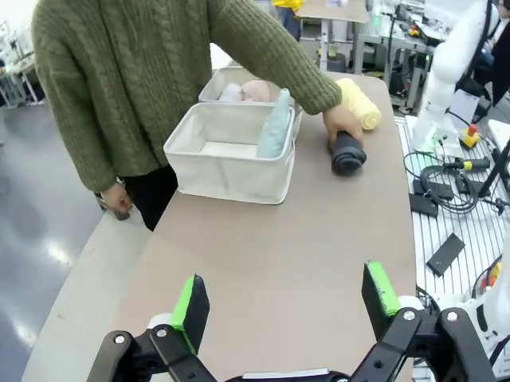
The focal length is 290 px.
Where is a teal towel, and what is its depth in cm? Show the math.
Position in the image: (272, 141)
Edges: (265, 121), (288, 127)
Size in the image = sqrt((288 - 265)^2 + (127 - 121)^2) = 24 px
Real size ≈ 5.6 cm
Depth = focal length * real size / size in the image = 290 * 5.6 / 24 = 67.7 cm
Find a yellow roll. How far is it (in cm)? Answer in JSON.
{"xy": [355, 99], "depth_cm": 83.5}
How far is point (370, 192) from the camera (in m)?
0.682
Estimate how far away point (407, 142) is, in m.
1.017
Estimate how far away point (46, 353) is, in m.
1.187
